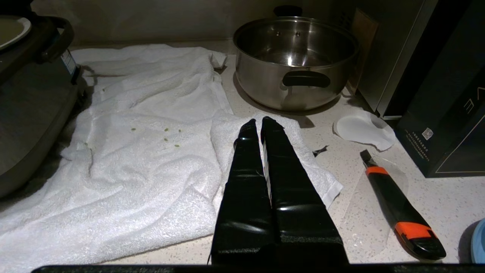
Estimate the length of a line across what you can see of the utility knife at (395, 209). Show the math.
Actual size ≈ 3.8 cm
Opposite edges: (386, 217), (408, 200)
Apparent size = sqrt((408 - 386)^2 + (217 - 200)^2) = 28 px
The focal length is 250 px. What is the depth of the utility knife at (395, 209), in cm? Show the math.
Depth = focal length * actual size / apparent size = 250 * 3.8 / 28 = 33.9 cm
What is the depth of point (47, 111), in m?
0.38
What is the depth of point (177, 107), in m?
0.51
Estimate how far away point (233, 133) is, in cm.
39.3
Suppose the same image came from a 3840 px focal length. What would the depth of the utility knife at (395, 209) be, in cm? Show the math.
Depth = focal length * actual size / apparent size = 3840 * 3.8 / 28 = 521.1 cm
